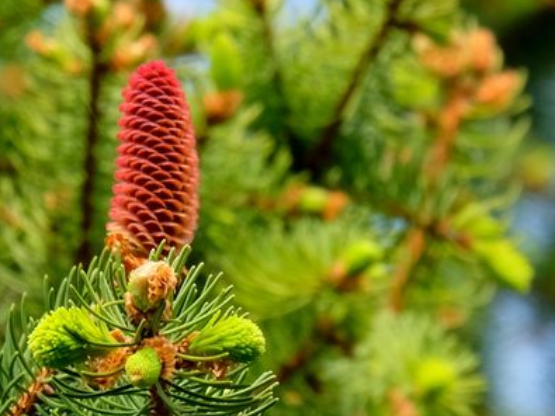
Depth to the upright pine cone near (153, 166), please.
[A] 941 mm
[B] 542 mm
B
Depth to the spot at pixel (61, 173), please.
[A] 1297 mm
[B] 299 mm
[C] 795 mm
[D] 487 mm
C
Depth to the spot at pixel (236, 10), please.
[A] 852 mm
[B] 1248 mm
A
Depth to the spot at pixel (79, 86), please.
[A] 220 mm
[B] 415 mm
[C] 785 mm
C
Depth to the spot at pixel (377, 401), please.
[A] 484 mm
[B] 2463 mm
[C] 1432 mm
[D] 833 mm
D
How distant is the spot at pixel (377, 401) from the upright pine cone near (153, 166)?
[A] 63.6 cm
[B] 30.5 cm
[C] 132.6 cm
B
